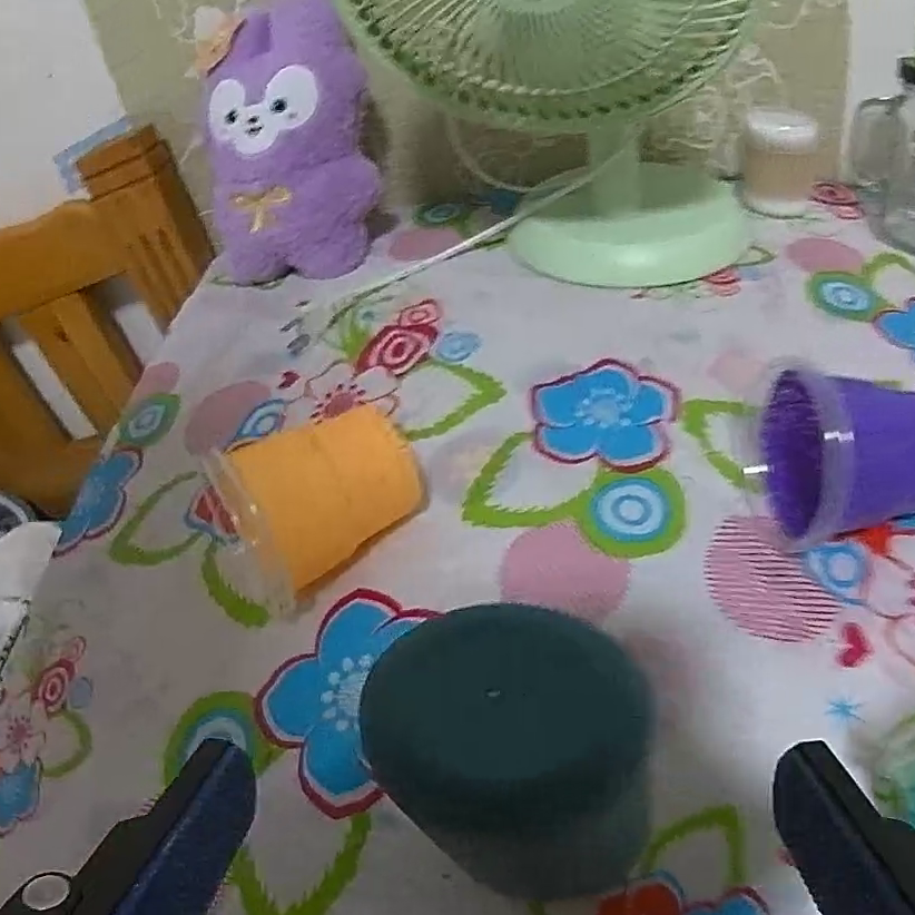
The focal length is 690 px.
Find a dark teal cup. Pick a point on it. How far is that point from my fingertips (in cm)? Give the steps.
Where the fingertips would meet: pixel (517, 748), depth ≈ 12.9 cm
Dark teal cup: pixel (513, 745), depth ≈ 13.1 cm
Forward = object depth − fingertip depth = 13.1 − 12.9 = 0.2 cm
Right of the fingertips ≈ -0.1 cm
Down from the fingertips ≈ 0.0 cm
Straight-line distance = √(forward² + right² + down²) = √(0.2² + (-0.1)² + 0.0²) = 0.2 cm
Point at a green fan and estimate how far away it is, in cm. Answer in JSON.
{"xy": [552, 21], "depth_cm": 24.3}
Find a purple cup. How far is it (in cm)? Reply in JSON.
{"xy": [858, 455], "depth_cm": 22.2}
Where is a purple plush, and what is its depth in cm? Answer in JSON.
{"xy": [291, 133], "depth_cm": 39.0}
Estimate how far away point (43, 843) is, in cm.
23.9
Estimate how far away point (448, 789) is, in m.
0.129
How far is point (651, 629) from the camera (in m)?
0.264
